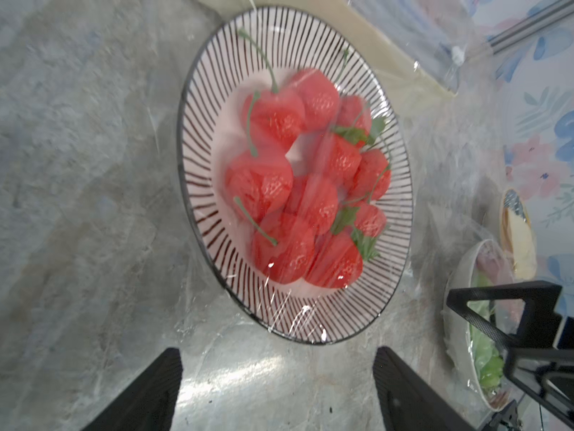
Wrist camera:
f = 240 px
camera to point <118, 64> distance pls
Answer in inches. Point <118, 64> lies at roughly 4.9 in from the camera.
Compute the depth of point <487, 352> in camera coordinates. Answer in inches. The estimated depth of point <487, 352> from the camera is 10.6 in.
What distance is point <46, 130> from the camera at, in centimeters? Relative to the camera, point <46, 130> sits at a depth of 10.4 cm.
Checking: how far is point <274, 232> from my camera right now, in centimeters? Along the camera's viewing axis, point <274, 232> is 13.0 cm out.
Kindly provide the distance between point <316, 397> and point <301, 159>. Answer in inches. distance from point <316, 397> to point <301, 159> is roughly 6.4 in
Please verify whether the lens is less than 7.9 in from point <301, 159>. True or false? true
